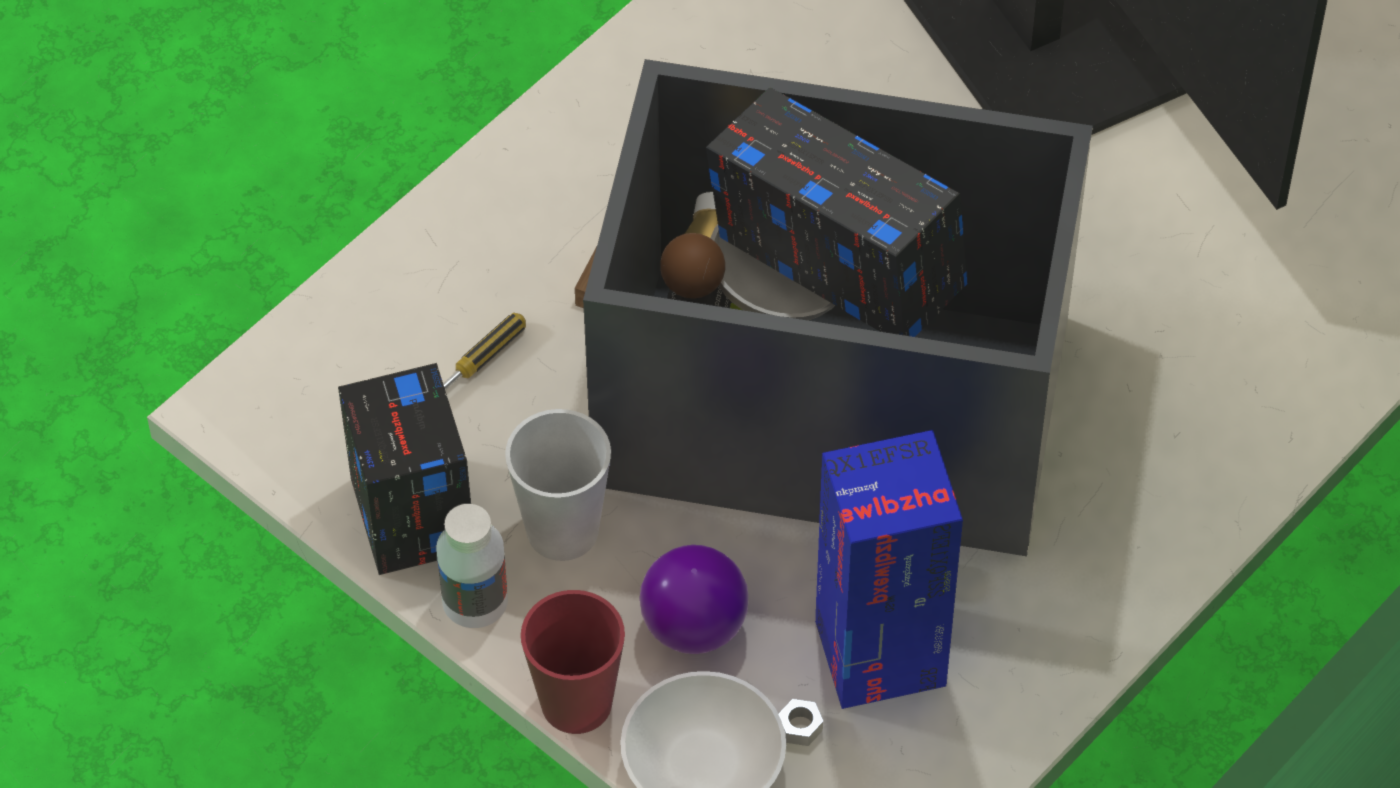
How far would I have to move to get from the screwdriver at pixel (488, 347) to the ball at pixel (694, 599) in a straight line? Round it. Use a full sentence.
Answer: The straight-line distance between the screwdriver at pixel (488, 347) and the ball at pixel (694, 599) is 28 centimeters.
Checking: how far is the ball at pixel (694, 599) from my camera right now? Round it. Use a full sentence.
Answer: The depth of the ball at pixel (694, 599) is 258 centimeters.
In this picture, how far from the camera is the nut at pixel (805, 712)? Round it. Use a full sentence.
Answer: The nut at pixel (805, 712) has a depth from the camera of 260 centimeters.
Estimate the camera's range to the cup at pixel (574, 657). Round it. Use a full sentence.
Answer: The distance between the camera and the cup at pixel (574, 657) comes out to 261 centimeters.
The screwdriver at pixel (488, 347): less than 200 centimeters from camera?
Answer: No.
